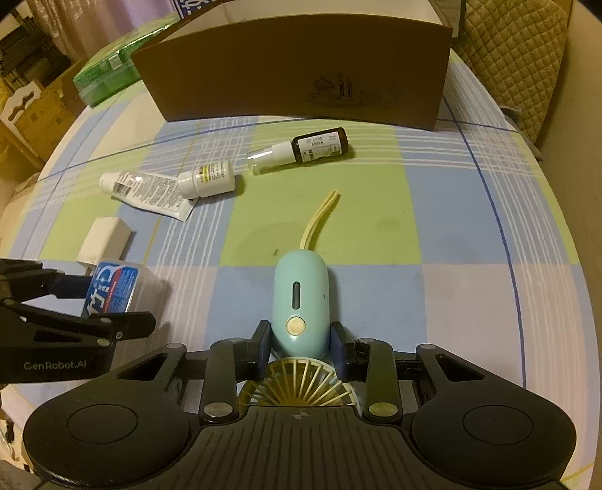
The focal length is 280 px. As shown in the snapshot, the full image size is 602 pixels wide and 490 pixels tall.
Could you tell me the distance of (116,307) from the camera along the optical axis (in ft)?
0.543

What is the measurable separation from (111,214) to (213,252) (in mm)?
158

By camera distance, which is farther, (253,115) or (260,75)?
(253,115)

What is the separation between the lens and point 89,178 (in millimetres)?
311

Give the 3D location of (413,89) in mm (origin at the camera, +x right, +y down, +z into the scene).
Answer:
(104, -157, 209)

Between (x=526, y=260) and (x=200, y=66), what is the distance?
14.19 inches

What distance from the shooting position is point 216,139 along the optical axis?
288 mm

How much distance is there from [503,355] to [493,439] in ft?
0.472

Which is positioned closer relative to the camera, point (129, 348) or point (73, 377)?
point (73, 377)

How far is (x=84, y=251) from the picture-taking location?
0.689 feet

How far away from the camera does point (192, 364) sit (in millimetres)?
86

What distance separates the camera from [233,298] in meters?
0.195

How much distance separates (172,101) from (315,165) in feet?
0.713

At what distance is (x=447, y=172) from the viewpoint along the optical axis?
219mm

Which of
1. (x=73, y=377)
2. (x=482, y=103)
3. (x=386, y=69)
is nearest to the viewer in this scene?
(x=73, y=377)

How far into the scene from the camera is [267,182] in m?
0.241

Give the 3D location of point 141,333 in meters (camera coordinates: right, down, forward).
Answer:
(-0.107, 0.049, 0.164)

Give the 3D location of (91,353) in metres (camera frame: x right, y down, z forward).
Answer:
(-0.100, 0.045, 0.102)

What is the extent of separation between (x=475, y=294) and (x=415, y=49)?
0.201 meters

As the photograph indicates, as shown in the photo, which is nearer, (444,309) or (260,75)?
(444,309)

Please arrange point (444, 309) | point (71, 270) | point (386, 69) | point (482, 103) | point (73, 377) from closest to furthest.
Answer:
point (73, 377), point (444, 309), point (386, 69), point (71, 270), point (482, 103)

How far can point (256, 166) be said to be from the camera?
240mm

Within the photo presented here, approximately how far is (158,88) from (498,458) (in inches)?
15.99
